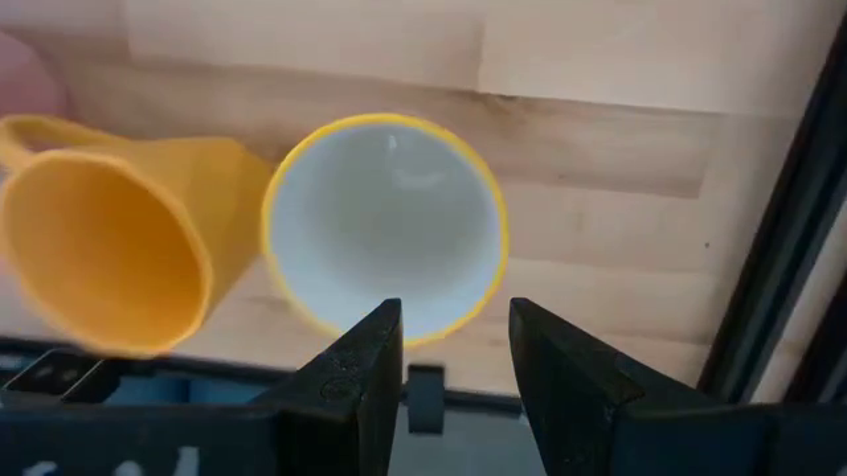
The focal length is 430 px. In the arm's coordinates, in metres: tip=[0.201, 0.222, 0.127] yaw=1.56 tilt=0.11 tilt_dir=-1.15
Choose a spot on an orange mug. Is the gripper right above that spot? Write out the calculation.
Orange mug: pixel (107, 251)
Spot straight below the gripper: (464, 176)
Gap right in the picture: about -0.154 m
Gap up in the picture: about -0.018 m
Picture right, in the arm's axes = (cos(yaw), sin(yaw)) = (cos(1.56), sin(1.56)) = (0.011, 1.000)
Picture up, in the arm's axes = (-sin(yaw), cos(yaw)) = (-1.000, 0.011)
Move = gap right * picture right + gap up * picture up = -0.154 * (0.011, 1.000) + (-0.018) * (-1.000, 0.011) = (0.016, -0.154) m
Target = tip + move = (0.201, 0.222) + (0.016, -0.154) = (0.217, 0.068) m
Length of the move = sqrt(0.016^2 + (-0.154)^2) = 0.155 m
Lined up (within 0.02 m)? 0.155 >= 0.02, so no
